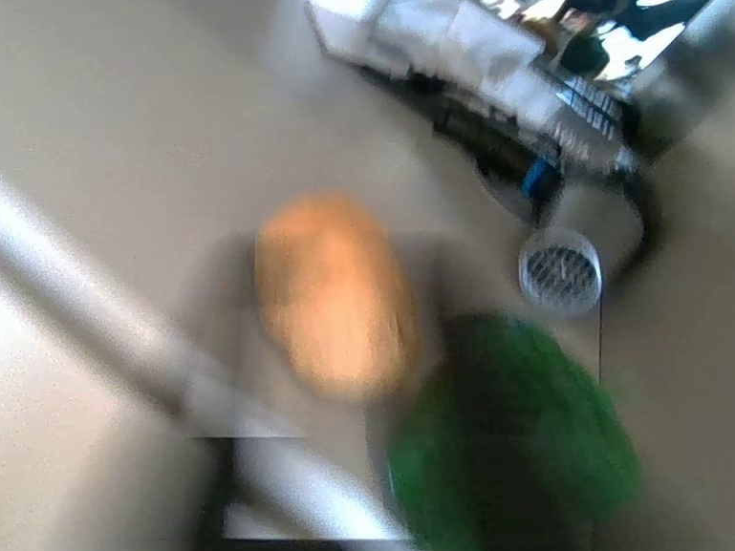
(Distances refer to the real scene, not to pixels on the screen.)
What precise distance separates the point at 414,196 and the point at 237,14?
0.19 m

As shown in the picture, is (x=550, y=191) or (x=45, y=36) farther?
(x=550, y=191)

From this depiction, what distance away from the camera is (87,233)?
0.24 meters

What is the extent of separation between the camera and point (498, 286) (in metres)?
0.39

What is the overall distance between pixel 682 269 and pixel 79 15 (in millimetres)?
400

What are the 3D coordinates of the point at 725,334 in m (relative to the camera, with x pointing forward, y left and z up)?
(0.331, -0.177, -0.029)

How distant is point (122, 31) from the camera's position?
1.144 ft

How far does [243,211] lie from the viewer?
29.7 centimetres

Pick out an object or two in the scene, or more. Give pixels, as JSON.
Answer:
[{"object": "potato", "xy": [335, 292]}]

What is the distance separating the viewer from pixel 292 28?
0.47m

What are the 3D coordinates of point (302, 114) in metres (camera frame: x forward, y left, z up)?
(0.392, 0.043, 0.103)

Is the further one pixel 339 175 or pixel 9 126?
pixel 339 175

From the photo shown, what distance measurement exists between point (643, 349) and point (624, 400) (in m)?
0.04

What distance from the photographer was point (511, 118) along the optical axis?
529mm

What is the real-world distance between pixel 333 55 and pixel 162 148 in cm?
22.1

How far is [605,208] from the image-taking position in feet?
1.44

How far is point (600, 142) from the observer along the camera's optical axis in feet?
1.80

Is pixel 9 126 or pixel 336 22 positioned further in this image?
pixel 336 22
